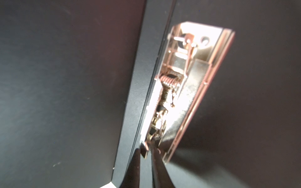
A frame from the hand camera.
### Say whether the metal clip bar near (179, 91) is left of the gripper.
no

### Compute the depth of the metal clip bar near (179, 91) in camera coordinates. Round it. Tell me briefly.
0.07 metres or so.

